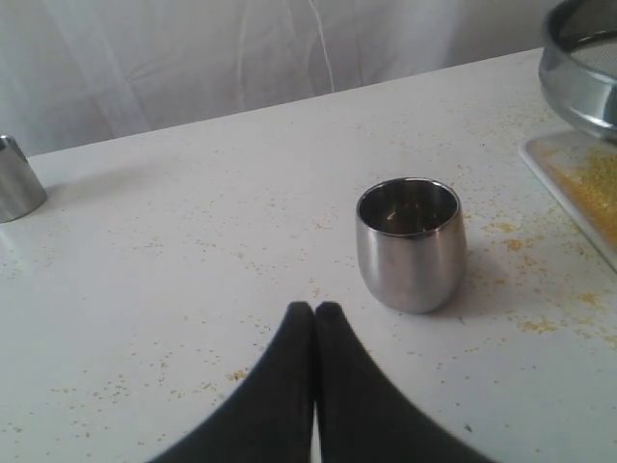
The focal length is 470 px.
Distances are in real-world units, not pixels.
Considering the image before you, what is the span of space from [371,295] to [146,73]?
56.7 cm

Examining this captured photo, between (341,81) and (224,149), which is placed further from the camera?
(341,81)

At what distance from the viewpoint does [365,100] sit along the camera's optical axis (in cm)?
66.1

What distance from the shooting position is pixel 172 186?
21.67 inches

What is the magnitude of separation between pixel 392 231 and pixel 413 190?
34 millimetres

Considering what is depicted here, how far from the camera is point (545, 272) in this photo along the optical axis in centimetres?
33.5

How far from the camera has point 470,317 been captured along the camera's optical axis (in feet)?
1.02

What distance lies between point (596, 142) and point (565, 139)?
0.03m

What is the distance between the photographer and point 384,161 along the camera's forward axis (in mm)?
508

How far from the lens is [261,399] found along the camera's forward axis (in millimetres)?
75

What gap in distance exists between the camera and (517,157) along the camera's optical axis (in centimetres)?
46.8

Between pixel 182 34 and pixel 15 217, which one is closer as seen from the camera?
pixel 15 217

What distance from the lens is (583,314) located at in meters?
0.30

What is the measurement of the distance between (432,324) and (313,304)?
3.33 inches

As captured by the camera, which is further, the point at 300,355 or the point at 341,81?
the point at 341,81

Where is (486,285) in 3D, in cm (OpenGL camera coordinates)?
(12.5, -5.3, -33.3)

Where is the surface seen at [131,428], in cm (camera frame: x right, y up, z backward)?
(-10.5, -13.0, -28.7)

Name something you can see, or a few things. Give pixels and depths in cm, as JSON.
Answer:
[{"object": "small steel cup", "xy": [410, 243], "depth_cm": 28.2}]
